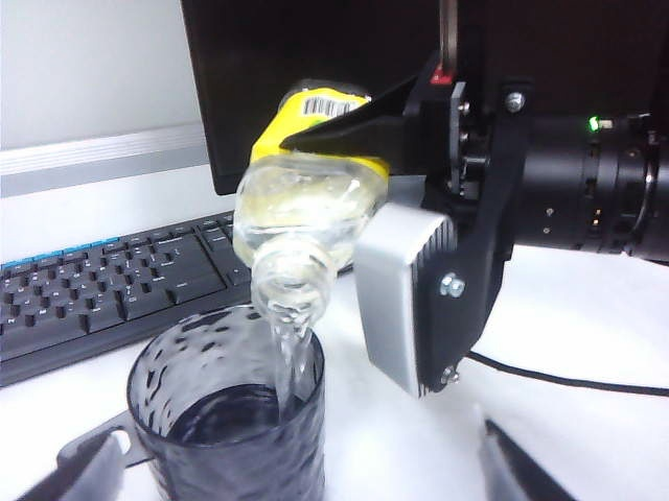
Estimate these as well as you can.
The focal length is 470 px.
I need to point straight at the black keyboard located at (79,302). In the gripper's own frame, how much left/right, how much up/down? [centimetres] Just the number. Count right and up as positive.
[-18.2, -11.9]
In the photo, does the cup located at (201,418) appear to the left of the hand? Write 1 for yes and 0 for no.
1
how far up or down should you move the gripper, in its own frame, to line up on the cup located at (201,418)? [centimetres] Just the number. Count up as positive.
-10.3
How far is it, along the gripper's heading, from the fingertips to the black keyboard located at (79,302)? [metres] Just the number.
0.216
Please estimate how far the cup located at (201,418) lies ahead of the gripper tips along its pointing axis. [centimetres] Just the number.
9.7
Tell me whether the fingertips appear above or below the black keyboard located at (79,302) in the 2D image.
below
